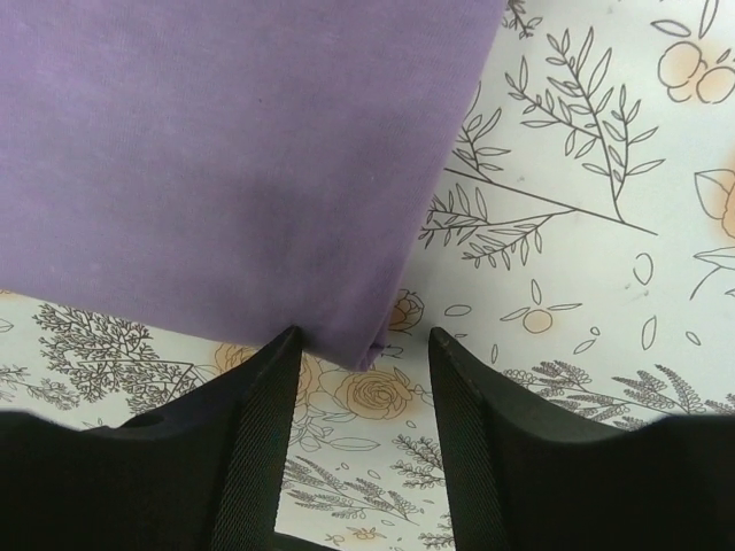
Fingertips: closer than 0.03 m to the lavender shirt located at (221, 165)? no
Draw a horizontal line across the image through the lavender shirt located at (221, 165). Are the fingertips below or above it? below
